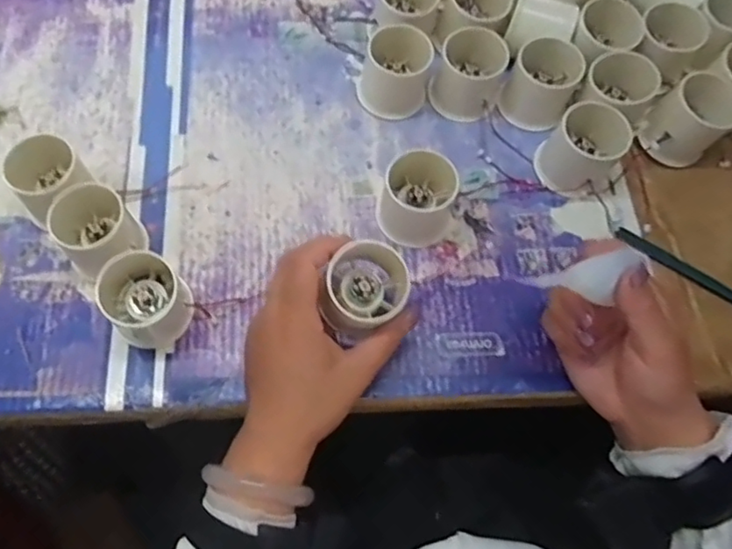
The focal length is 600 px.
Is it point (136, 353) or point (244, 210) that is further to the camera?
point (244, 210)

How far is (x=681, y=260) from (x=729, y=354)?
74mm

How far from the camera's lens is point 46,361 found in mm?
398

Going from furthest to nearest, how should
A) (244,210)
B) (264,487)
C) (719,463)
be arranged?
(244,210), (719,463), (264,487)

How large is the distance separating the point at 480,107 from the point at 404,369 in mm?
224

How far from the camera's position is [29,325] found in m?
0.405

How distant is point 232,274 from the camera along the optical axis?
432 millimetres

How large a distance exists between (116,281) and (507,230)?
0.952 ft

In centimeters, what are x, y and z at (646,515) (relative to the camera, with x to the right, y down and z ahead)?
(17.8, 15.4, 39.4)

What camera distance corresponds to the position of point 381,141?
19.18 inches

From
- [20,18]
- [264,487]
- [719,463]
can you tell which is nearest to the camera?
[264,487]

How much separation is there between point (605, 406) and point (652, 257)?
0.426 ft

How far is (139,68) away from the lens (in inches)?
19.34

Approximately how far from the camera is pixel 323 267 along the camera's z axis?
1.174 ft

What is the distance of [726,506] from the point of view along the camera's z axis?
0.379m

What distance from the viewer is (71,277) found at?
1.383 ft

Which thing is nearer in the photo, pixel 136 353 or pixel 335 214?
pixel 136 353

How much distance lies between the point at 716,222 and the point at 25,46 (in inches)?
23.03

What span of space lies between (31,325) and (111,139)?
0.162 metres

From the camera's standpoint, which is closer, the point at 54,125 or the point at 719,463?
the point at 719,463

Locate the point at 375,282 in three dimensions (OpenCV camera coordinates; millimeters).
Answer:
(6, 5, 391)

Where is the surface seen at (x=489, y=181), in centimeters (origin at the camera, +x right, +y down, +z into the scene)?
(9.7, -7.4, 47.9)

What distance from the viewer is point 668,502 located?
0.388 m
